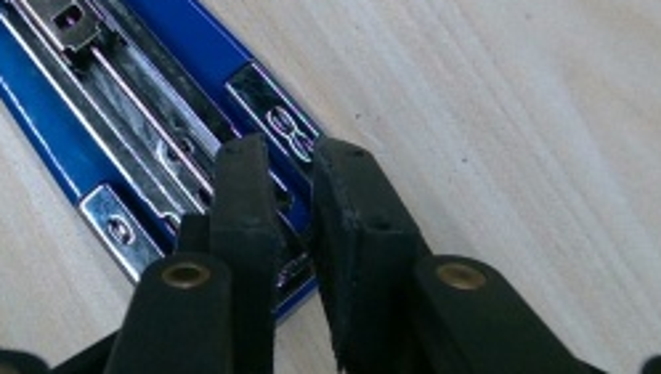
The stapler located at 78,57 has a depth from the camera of 0.13 m.
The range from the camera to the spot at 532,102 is 0.15 m.
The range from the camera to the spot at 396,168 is 0.15 m.
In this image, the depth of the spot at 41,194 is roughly 0.14 m.
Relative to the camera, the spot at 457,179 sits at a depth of 0.15 m.
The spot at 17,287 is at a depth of 0.13 m.
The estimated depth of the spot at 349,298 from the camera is 0.08 m.
